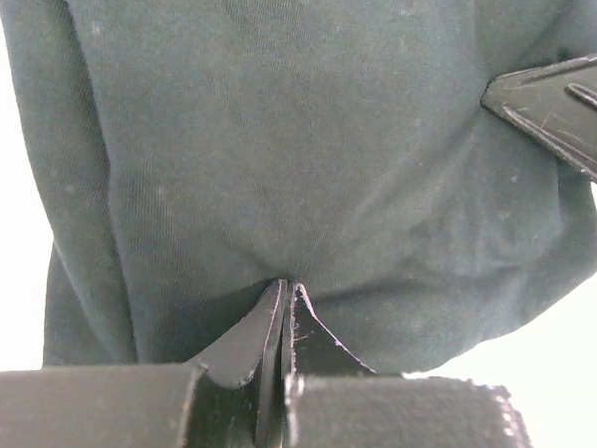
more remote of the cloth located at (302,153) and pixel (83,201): cloth located at (302,153)
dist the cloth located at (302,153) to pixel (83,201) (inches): 2.8
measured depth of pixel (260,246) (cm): 13.9
